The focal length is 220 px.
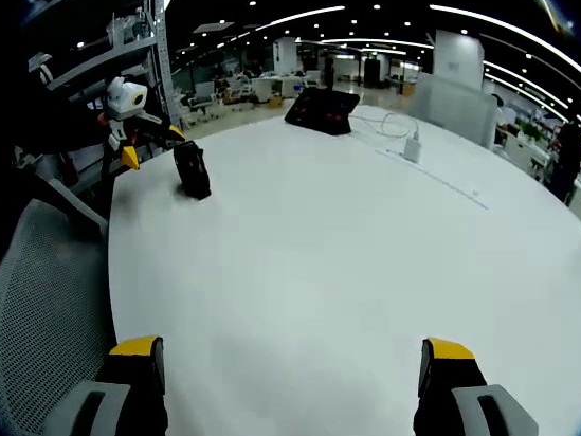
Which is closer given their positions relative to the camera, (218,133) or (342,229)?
(342,229)

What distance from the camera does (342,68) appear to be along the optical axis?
4569 millimetres

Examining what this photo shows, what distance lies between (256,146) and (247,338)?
43.5 cm

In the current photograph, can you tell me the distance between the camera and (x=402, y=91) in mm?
4208

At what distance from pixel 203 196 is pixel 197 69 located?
5.487 meters

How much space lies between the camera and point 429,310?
18.1cm

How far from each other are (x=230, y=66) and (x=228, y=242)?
5757mm

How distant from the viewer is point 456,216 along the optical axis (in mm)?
293

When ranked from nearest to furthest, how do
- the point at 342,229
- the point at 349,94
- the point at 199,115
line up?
1. the point at 342,229
2. the point at 349,94
3. the point at 199,115

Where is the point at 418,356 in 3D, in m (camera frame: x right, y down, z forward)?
(0.114, 0.121, 0.147)

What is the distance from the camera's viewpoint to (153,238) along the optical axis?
28.9 centimetres

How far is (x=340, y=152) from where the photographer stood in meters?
0.464

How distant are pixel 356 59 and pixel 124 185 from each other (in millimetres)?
5874

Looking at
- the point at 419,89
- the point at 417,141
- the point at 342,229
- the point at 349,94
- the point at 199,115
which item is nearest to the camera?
the point at 342,229

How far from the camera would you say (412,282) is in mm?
210

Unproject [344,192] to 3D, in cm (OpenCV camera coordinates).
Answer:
(8.5, -4.1, 34.5)

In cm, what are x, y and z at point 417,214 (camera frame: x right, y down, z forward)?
(18.9, -0.8, 29.7)

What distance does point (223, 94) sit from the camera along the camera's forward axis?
4.174 metres

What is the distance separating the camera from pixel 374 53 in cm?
415.6

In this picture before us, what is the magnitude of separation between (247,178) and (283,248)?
0.600 feet

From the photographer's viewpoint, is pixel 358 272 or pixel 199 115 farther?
pixel 199 115

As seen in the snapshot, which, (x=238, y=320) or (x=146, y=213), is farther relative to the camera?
(x=146, y=213)

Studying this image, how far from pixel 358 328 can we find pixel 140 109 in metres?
0.486
